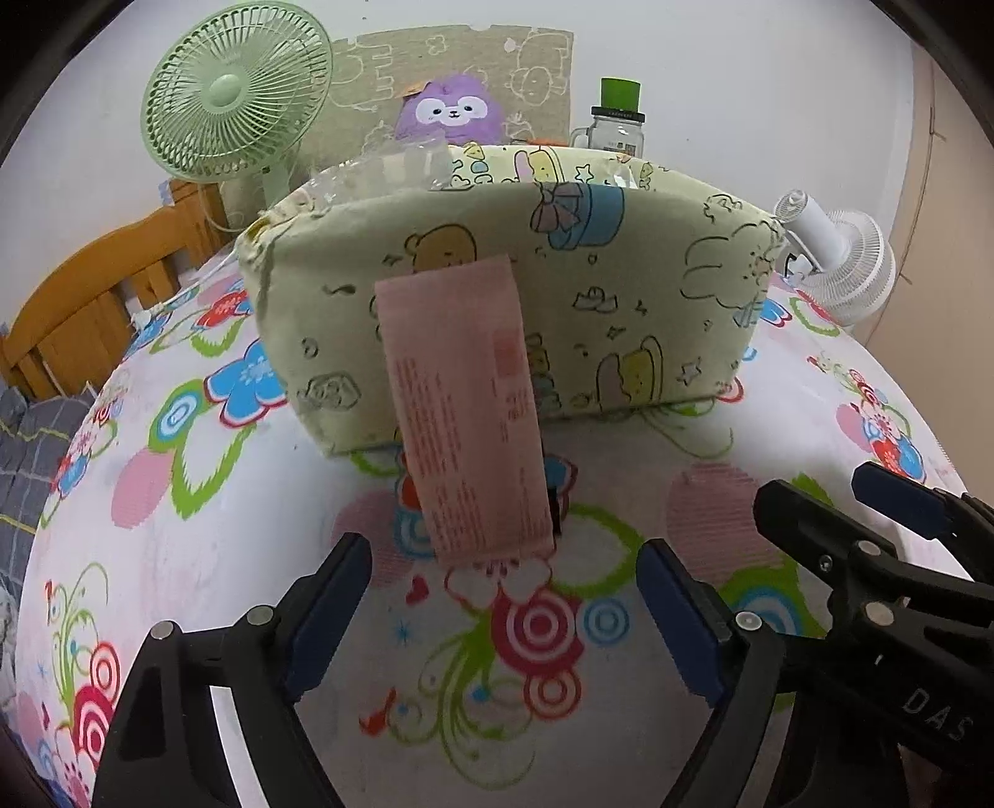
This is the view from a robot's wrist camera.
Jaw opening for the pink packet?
1.5 inches
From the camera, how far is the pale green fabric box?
4.6 inches
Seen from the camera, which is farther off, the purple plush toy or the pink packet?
the purple plush toy
